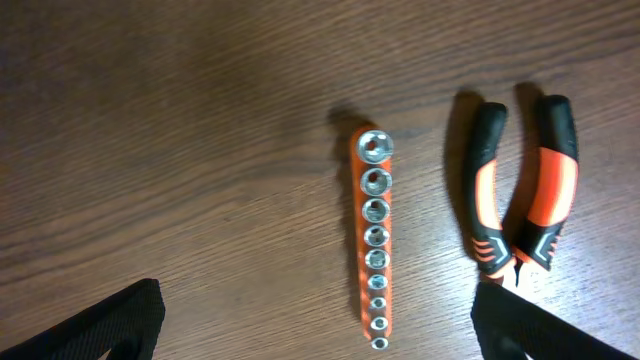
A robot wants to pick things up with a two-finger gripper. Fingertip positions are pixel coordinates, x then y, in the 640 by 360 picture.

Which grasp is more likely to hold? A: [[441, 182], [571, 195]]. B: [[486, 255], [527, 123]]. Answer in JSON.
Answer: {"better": "A", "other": "too_narrow"}

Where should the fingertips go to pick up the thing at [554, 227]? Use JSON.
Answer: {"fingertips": [[438, 212], [586, 176]]}

